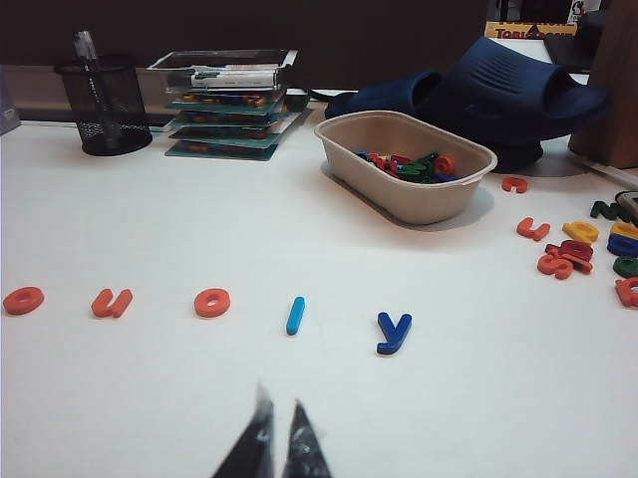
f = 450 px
How far would I have to move to get from pixel column 96, row 244 to the hooked letter at column 112, row 303 in a straight line? 3.5 inches.
Say which is nearer to the lens: pixel column 169, row 235 or pixel column 164, row 323. Pixel column 164, row 323.
Give me the depth of the light-blue bar at column 295, row 315. 12.0 inches.
Give the depth of the hooked letter at column 112, row 303 relative to the camera. 12.8 inches.
Which of pixel column 296, row 241 and pixel column 498, row 394 is the camera farther from? Pixel column 296, row 241.
At what distance from the camera does pixel column 554, row 268 appear? 13.6 inches.
